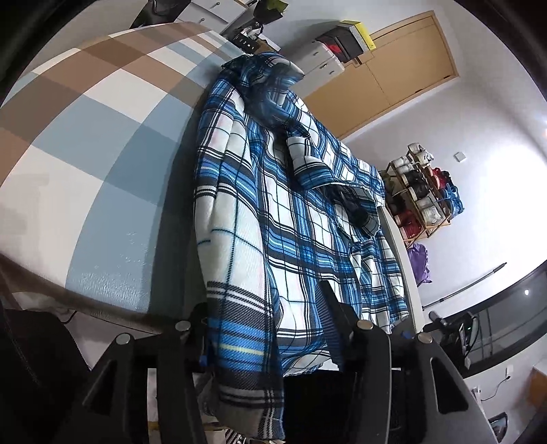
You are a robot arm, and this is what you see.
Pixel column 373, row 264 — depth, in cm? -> 33.4 centimetres.
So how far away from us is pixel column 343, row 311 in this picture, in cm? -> 9.1 centimetres.
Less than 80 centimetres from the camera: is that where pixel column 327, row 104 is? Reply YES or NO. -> NO.
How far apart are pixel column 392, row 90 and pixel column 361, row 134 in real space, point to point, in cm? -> 66.9 centimetres.
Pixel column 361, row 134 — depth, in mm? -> 2041 millimetres.
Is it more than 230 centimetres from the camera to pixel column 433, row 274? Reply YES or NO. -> NO.
